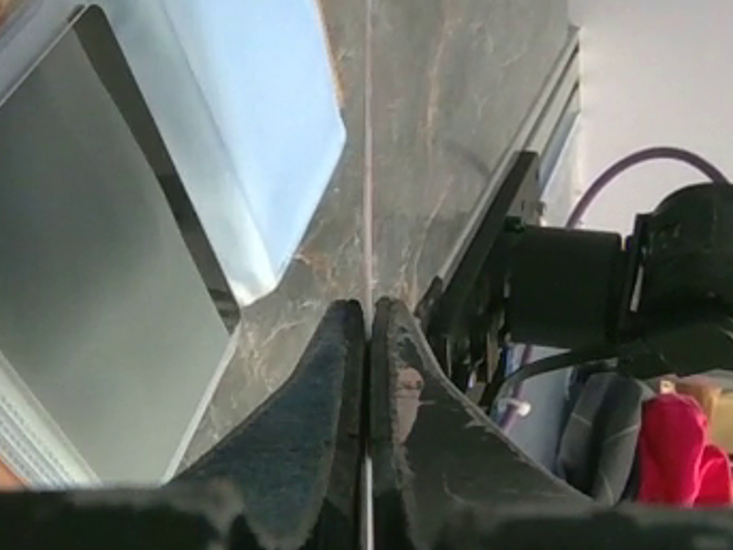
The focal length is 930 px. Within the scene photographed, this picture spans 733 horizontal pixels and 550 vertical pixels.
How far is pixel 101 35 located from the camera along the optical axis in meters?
0.157

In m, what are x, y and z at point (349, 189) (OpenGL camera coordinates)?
(-0.005, 0.028, -0.301)

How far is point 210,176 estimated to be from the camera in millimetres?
193

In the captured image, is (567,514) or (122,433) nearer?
(567,514)

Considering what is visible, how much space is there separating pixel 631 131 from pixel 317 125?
0.560 m

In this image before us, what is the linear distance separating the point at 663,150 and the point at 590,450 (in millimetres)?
257

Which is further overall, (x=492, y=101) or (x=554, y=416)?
(x=554, y=416)

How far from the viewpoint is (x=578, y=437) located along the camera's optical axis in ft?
2.580

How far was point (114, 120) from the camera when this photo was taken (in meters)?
0.162

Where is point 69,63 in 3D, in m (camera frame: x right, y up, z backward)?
(-0.049, 0.035, -0.150)

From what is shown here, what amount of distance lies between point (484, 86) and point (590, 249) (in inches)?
3.79

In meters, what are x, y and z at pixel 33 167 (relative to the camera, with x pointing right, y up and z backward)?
(-0.052, 0.017, -0.145)

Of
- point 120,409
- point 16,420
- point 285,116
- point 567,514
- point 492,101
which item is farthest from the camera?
point 492,101

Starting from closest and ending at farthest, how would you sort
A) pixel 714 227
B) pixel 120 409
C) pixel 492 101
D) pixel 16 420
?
pixel 16 420, pixel 120 409, pixel 714 227, pixel 492 101

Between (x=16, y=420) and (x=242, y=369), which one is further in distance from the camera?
(x=242, y=369)

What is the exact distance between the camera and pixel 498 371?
0.484 metres

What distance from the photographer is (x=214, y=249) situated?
201mm

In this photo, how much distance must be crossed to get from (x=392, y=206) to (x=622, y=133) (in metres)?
0.460

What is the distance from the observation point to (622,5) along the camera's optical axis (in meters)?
0.689

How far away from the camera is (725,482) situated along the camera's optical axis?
83.4 cm

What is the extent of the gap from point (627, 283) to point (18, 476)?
0.343 meters

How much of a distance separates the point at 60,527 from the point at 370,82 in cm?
28.6

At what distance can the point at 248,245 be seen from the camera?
0.211 m
